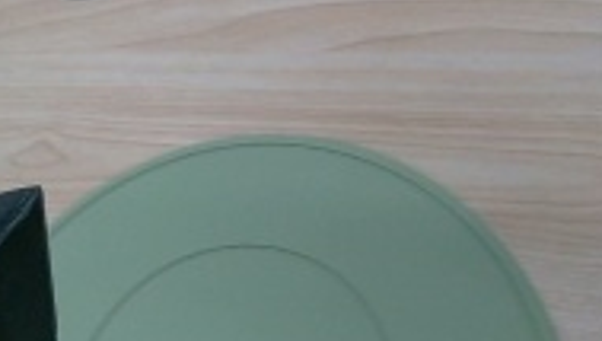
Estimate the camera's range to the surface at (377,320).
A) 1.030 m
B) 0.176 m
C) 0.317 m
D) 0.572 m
B)
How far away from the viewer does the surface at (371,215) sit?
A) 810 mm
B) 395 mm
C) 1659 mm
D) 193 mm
D)
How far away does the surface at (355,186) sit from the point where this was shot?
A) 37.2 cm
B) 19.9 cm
B)
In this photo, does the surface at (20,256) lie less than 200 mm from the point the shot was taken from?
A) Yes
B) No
A)
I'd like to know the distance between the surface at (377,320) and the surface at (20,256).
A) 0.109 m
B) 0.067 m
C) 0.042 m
A)
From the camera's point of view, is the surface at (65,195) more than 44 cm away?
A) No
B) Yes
A)
